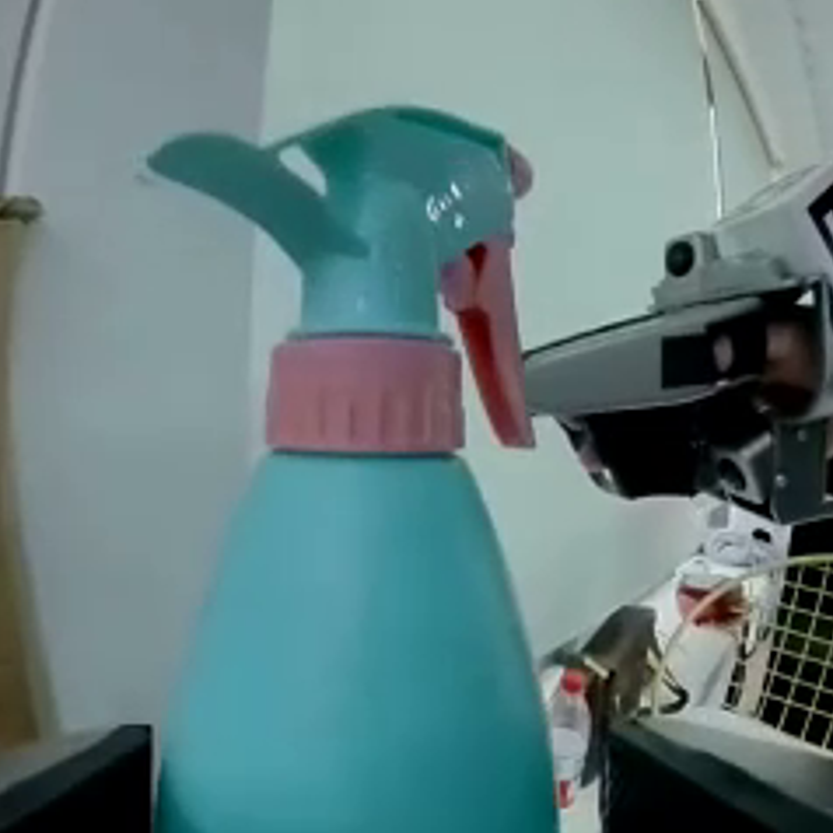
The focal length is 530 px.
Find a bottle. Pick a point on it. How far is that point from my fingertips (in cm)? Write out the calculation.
Where the fingertips would meet: pixel (429, 707), depth: about 11.0 cm
Bottle: pixel (351, 768), depth: about 6.0 cm
Ahead = object depth - fingertip depth = 6.0 - 11.0 = -5.0 cm
Right of the fingertips: about -1.3 cm
Down from the fingertips: about -1.6 cm
Distance = sqrt(ahead^2 + right^2 + down^2) = sqrt((-5.0)^2 + (-1.3)^2 + (-1.6)^2) = 5.4 cm
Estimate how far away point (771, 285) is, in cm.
17.9
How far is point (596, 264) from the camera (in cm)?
86.7
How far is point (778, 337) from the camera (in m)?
0.18
